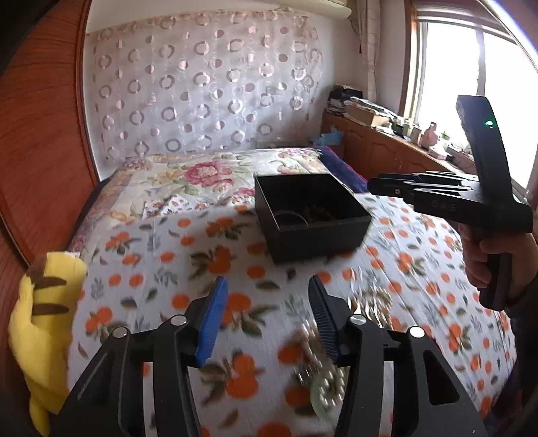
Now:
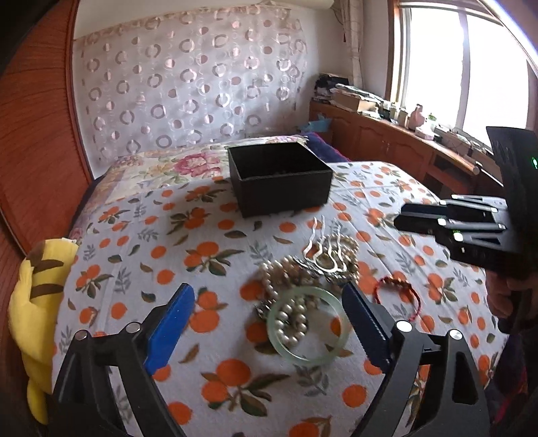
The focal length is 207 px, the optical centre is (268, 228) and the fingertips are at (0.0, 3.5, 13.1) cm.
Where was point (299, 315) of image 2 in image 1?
[339, 379]
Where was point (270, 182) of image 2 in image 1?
[309, 232]
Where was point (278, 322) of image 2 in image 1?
[320, 388]
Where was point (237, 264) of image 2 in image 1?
[272, 323]
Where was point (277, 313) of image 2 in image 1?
[320, 380]
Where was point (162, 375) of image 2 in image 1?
out of view
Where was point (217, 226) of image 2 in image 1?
[246, 273]
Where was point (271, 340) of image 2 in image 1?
[313, 405]
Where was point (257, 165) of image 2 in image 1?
[285, 198]
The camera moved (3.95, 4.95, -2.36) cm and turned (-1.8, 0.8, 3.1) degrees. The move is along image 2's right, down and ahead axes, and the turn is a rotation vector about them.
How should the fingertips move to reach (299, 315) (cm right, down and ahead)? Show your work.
Match in image 1: (339, 379)
Lens distortion: too large to triangulate
Depth by eye ≈ 16.3 cm
Right of the camera ≈ 2.6 cm
Down from the camera ≈ 7.3 cm
From the fingertips = (right, down, depth) - fingertips = (2.6, 7.3, 16.3) - (0.0, 3.5, 13.1) = (2.6, 3.8, 3.2) cm
Is that point where the fingertips would close? no
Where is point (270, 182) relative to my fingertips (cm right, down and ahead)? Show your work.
Match in image 1: (309, 232)
Lens distortion: small
With the camera's turn undone = (309, 232) rotated by (1.8, -0.8, -3.1) degrees = (306, 223)
Disparity in y = 223 - 182 = 41 px
Pixels from centre = 223 - 228 = -5 px
Depth = (focal length * move down - pixels from centre * move ahead) / disparity = (207 * 4.95 - (-5) * (-2.36)) / 41 = (1024.65 - 11.8) / 41 = 1012.85 / 41 = 24.7 cm
Right of the camera = (x - centre x) * depth / focal length = (270 - 268) * 24.7 / 207 = 0.2 cm
Down from the camera = (y - centre y) * depth / focal length = (182 - 228) * 24.7 / 207 = -5.5 cm
From the fingertips = (right, down, depth) - fingertips = (0.2, -5.5, 24.7) - (0.0, 3.5, 13.1) = (0.2, -9.0, 11.6) cm
Is that point where the fingertips would close? no
